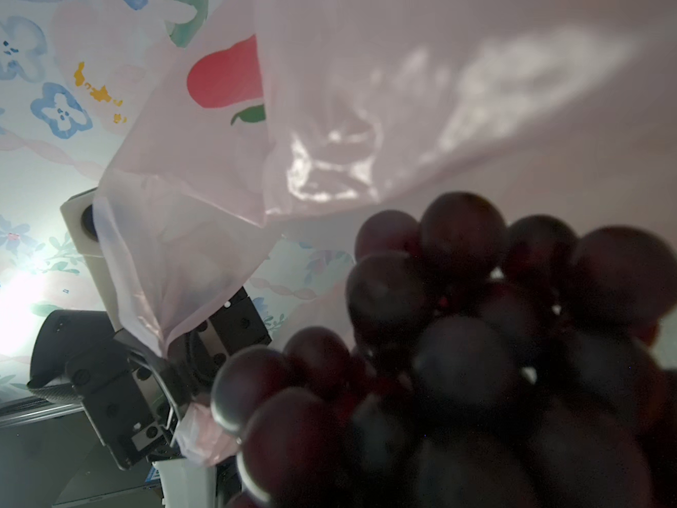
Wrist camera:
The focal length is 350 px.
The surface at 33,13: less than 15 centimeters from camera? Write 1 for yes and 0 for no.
0
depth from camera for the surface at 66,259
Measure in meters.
Approx. 0.559 meters
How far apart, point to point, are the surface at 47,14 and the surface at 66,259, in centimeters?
Approx. 33.3 centimeters
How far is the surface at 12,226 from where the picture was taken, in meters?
Approx. 0.507 meters
